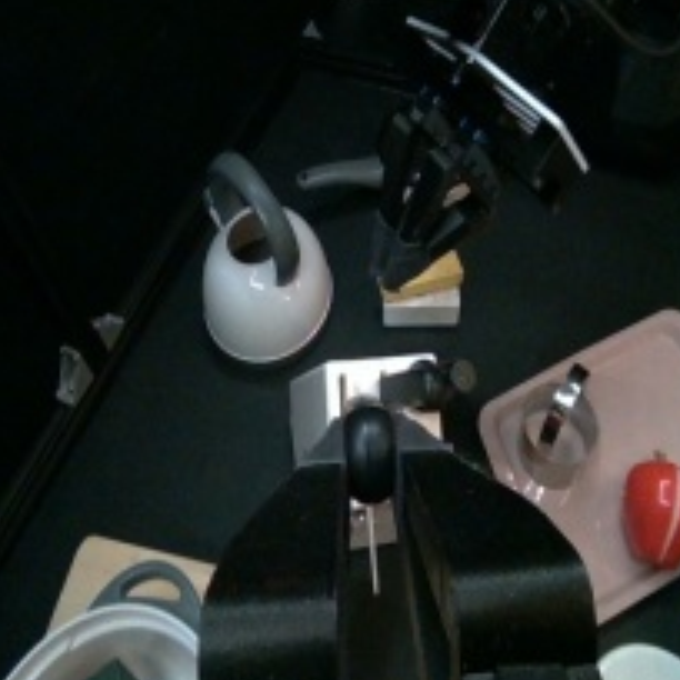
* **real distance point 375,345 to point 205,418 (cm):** 17
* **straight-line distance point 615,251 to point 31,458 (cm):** 59
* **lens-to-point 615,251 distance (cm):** 56
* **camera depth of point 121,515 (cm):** 45
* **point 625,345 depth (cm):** 49
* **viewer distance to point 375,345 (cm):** 52
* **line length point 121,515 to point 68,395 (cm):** 10
